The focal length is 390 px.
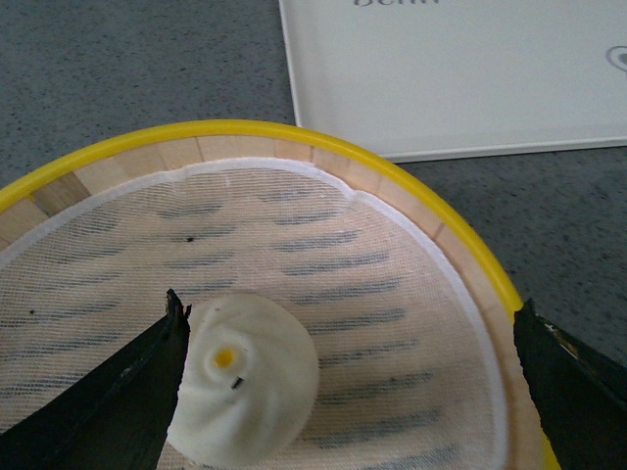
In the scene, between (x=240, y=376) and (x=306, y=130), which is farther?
(x=306, y=130)

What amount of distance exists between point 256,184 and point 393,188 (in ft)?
0.21

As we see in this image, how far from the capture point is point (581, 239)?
219 mm

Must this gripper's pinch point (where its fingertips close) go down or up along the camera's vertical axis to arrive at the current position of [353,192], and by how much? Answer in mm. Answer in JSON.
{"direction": "up", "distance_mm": 42}

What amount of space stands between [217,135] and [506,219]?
164 mm

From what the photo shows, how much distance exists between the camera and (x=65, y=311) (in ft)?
0.52

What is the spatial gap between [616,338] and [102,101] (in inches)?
13.01

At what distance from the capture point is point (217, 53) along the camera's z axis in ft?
0.94

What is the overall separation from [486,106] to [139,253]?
0.24 meters

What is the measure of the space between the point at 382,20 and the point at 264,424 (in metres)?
0.31

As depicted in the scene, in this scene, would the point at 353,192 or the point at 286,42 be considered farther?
the point at 286,42

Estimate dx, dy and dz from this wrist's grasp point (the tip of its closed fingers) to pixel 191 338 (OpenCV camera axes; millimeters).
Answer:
(-48, 10, 23)

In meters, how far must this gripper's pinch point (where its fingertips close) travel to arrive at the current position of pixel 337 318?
0.06

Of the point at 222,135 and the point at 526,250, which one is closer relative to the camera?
the point at 222,135

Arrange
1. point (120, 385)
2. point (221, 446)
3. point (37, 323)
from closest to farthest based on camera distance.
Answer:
1. point (120, 385)
2. point (221, 446)
3. point (37, 323)

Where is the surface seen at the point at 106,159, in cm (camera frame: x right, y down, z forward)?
(-8.5, -3.3, 15.9)

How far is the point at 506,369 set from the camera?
0.13m

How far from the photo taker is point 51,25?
0.31 meters

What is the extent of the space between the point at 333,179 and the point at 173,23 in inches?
9.09

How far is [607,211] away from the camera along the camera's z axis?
0.749ft

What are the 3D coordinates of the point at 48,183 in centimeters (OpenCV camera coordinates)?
(-10.4, -2.2, 15.2)

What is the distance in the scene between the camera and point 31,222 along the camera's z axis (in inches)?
6.17

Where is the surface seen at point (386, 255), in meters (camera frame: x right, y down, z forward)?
(0.031, 0.006, 0.168)

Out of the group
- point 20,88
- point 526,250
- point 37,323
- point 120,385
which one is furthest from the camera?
point 20,88

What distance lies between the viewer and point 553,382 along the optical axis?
0.09m

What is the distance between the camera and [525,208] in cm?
22.7

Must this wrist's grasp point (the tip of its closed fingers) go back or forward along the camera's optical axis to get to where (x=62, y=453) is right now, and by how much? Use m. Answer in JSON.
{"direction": "back", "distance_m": 0.045}
